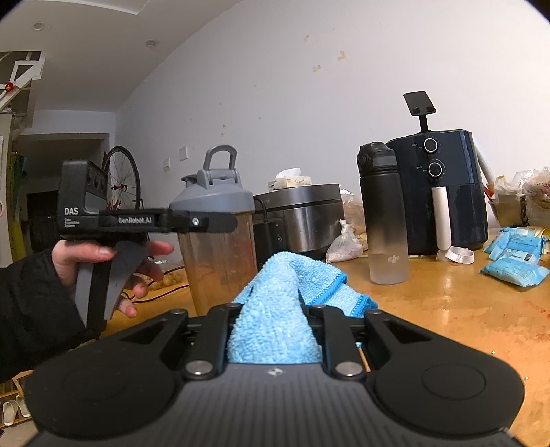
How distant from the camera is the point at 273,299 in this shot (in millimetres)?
96

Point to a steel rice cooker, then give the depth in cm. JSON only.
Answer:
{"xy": [299, 213], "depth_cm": 65.0}

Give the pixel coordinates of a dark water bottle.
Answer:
(382, 213)

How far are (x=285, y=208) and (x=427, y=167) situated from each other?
0.37 meters

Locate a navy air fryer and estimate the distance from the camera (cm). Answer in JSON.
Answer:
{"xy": [443, 193], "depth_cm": 44.3}

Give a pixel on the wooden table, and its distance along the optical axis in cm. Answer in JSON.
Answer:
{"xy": [447, 309], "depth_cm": 26.5}

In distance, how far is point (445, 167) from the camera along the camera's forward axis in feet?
1.55

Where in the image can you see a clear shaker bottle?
[217, 254]

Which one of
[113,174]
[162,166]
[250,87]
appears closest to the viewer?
[250,87]

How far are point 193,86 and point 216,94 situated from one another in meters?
0.28

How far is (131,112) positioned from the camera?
213.1 centimetres

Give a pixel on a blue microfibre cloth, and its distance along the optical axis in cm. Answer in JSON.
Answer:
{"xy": [275, 296], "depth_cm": 9.9}

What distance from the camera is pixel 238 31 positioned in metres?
1.26

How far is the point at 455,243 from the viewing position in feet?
1.60

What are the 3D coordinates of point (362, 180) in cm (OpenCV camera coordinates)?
(15.7, -9.0, 42.2)

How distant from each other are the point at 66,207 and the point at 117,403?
0.23 meters

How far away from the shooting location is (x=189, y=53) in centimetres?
153.9

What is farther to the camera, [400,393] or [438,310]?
[438,310]

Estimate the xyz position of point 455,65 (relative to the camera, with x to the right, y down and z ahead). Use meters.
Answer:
(0.756, -0.690, 0.677)

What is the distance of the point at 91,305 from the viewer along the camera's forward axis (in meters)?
0.22

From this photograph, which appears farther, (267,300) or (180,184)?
(180,184)

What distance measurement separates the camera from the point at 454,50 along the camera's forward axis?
655 mm

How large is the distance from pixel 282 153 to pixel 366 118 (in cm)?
44.8
